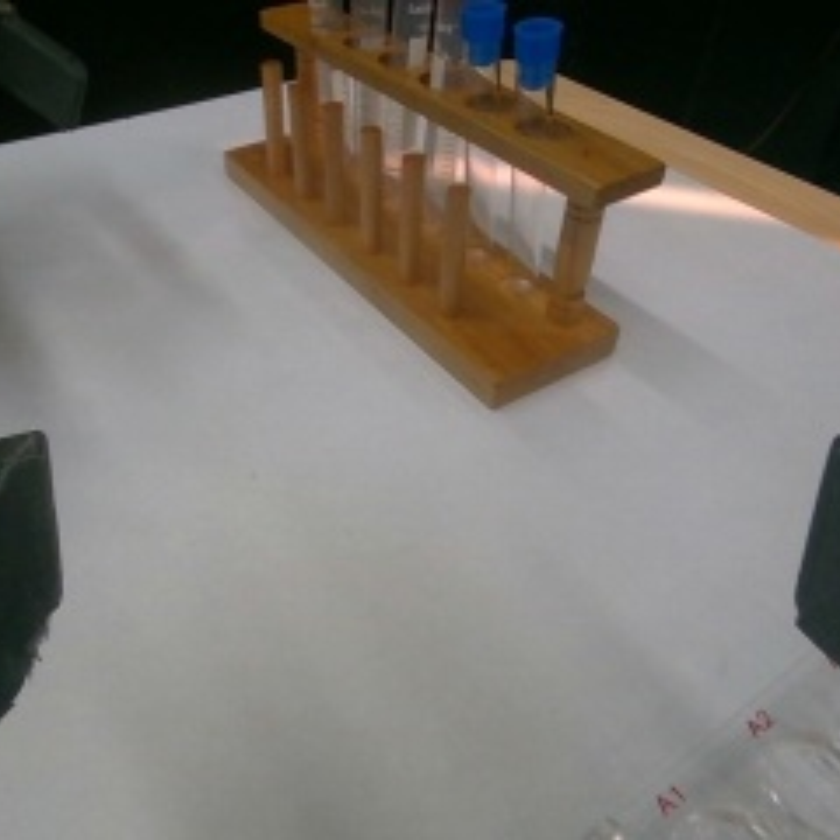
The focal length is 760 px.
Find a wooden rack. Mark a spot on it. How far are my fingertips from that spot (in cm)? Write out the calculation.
Where the fingertips would meet: pixel (408, 463), depth ≈ 11.2 cm
Wooden rack: pixel (512, 334), depth ≈ 30.9 cm
Forward = object depth − fingertip depth = 30.9 − 11.2 = 19.7 cm
Right of the fingertips ≈ 5.8 cm
Down from the fingertips ≈ -4.1 cm
Total distance = √(forward² + right² + down²) = √(19.7² + 5.8² + (-4.1)²) = 20.9 cm
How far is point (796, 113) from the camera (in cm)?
135.2
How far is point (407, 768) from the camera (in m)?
0.20
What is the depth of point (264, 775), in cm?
19.6
